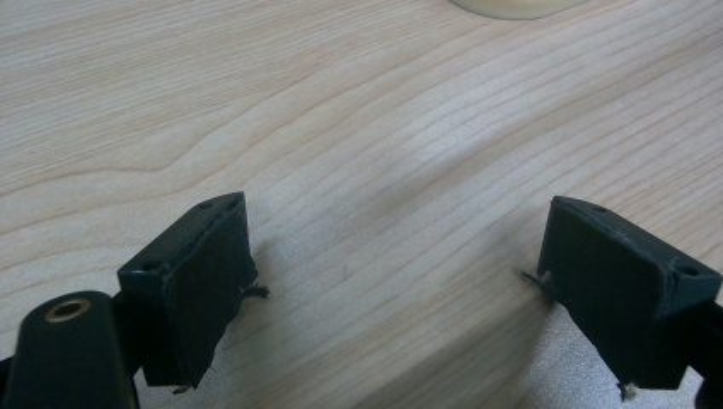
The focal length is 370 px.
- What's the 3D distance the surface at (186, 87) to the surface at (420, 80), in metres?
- ~0.083 metres
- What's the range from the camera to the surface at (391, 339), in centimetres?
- ~9.3 centimetres
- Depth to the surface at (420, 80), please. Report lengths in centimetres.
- ~13.2 centimetres
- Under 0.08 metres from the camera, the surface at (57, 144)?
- No
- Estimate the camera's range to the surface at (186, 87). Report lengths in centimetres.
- ~13.0 centimetres
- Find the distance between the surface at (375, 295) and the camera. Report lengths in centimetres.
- ~9.8 centimetres
